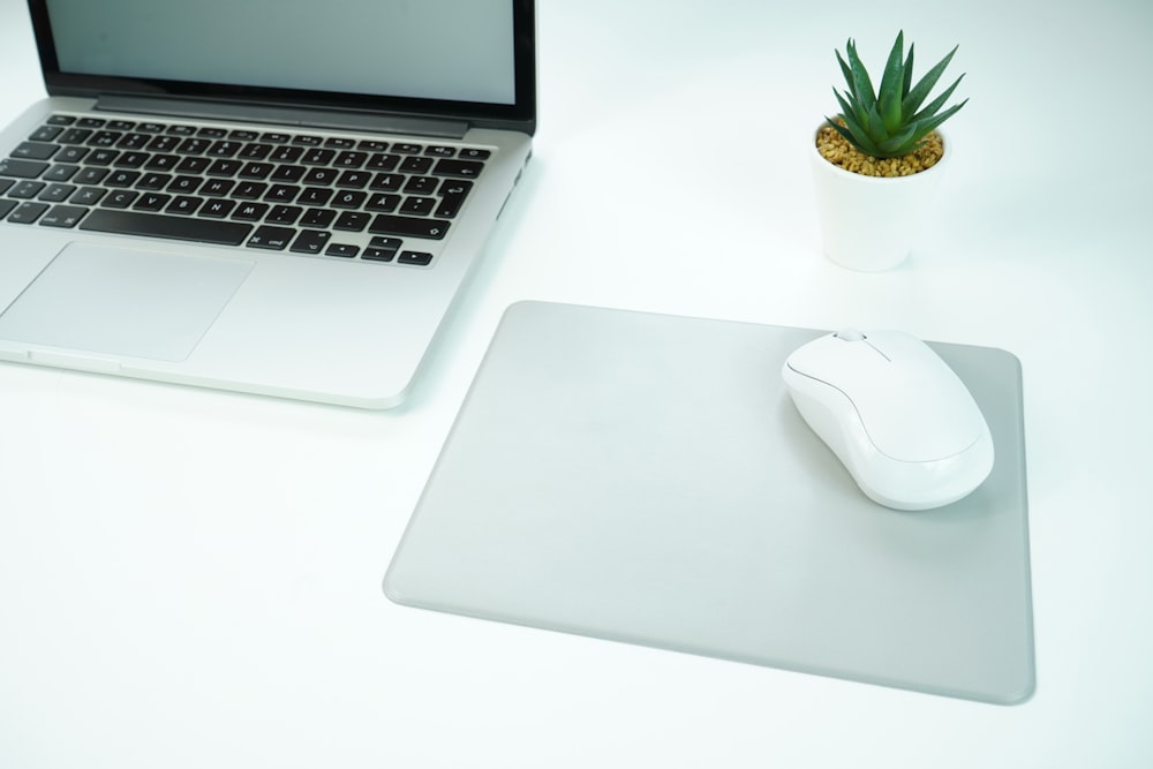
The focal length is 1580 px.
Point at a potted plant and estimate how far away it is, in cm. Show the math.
Location: (879, 159)
Opposite edges: (856, 268), (902, 32)
Size in the image = √((902 − 856)² + (268 − 32)²) = 240 px
Real size ≈ 12.1 cm
Depth = focal length × real size ÷ size in the image = 1580 × 12.1 ÷ 240 = 79.7 cm
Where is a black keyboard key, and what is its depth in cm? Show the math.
Location: (165, 227)
Opposite edges: (84, 218), (246, 234)
Size in the image = √((246 − 84)² + (234 − 218)²) = 163 px
Real size ≈ 8.5 cm
Depth = focal length × real size ÷ size in the image = 1580 × 8.5 ÷ 163 = 82.4 cm
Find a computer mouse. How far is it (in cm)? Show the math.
Location: (892, 417)
Opposite edges: (803, 346), (980, 484)
Size in the image = √((980 − 803)² + (484 − 346)²) = 224 px
Real size ≈ 9.7 cm
Depth = focal length × real size ÷ size in the image = 1580 × 9.7 ÷ 224 = 68.4 cm
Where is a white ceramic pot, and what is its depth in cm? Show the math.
Location: (872, 211)
Opposite edges: (820, 224), (933, 197)
Size in the image = √((933 − 820)² + (224 − 197)²) = 116 px
Real size ≈ 5.9 cm
Depth = focal length × real size ÷ size in the image = 1580 × 5.9 ÷ 116 = 80.4 cm
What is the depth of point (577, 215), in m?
0.881
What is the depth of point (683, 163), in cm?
92.3
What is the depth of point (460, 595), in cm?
66.8
